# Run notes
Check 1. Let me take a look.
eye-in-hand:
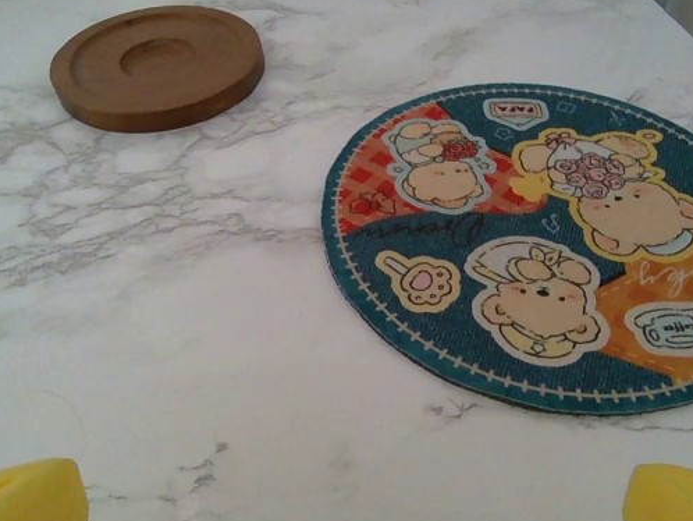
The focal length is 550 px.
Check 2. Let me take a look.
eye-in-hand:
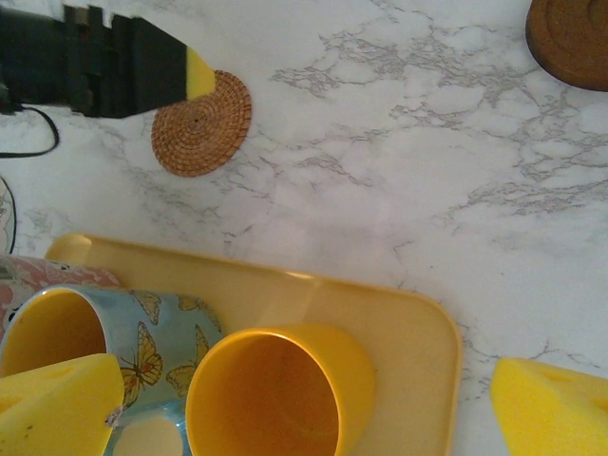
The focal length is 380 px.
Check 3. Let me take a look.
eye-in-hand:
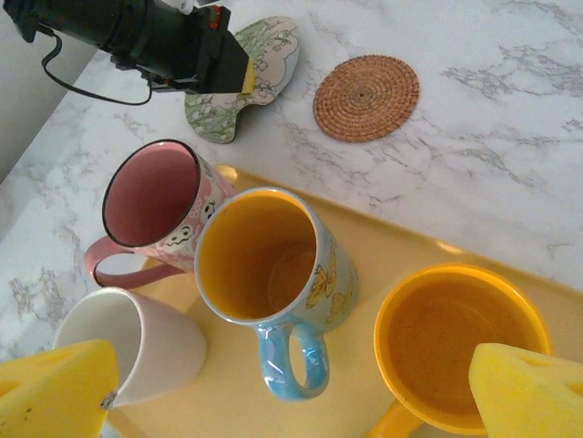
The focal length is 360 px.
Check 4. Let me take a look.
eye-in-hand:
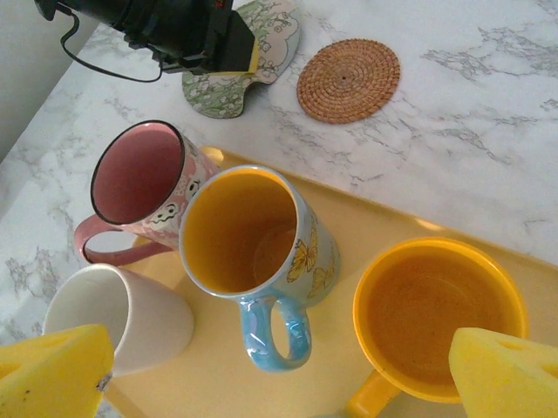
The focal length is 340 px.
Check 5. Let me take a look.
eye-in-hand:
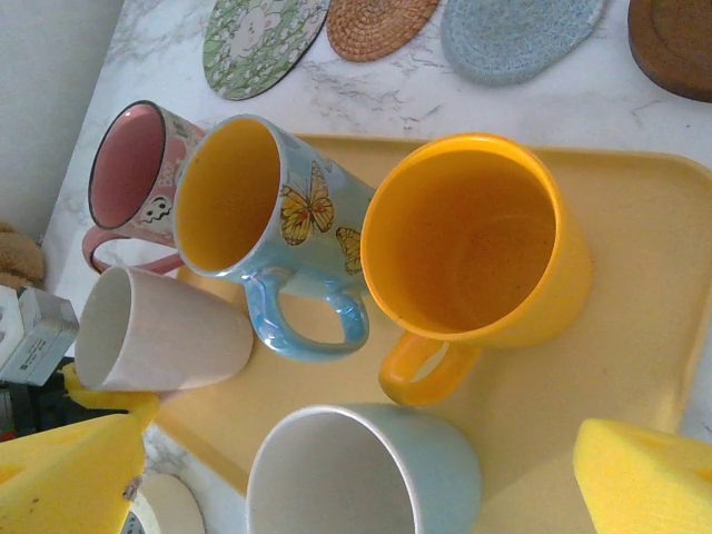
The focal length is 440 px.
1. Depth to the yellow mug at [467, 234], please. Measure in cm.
25.3
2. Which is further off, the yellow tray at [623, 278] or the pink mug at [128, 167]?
pink mug
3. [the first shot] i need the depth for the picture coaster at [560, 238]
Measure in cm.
21.1
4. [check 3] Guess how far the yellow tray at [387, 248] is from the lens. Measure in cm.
30.2
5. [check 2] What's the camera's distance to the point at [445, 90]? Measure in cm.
27.8
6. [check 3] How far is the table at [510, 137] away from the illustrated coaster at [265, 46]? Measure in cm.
28.6
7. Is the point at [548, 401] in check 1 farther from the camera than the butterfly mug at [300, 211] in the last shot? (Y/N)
N.
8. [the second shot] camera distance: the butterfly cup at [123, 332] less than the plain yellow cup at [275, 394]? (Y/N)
Y.
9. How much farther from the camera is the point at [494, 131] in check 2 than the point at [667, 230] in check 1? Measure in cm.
4.7
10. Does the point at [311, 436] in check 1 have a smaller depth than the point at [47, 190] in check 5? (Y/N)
Y.
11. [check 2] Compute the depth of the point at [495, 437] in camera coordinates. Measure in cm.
22.2
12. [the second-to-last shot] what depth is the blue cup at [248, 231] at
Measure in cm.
29.5
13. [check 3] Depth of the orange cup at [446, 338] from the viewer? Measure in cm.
25.8
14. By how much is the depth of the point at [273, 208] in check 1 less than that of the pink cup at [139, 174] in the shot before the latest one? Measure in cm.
6.1
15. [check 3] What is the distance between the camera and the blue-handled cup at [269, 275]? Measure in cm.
31.9
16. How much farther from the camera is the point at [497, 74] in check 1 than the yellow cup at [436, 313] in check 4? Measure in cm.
4.2
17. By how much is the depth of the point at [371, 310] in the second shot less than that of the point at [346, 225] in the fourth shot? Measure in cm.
4.8
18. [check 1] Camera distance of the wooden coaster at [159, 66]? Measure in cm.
29.7
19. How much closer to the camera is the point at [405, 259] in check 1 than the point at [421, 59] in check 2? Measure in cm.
8.4
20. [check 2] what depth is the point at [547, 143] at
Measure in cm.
24.7
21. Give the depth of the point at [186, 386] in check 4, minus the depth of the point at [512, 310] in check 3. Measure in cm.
11.9
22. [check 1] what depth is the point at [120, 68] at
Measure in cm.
28.9
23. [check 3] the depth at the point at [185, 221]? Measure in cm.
24.1
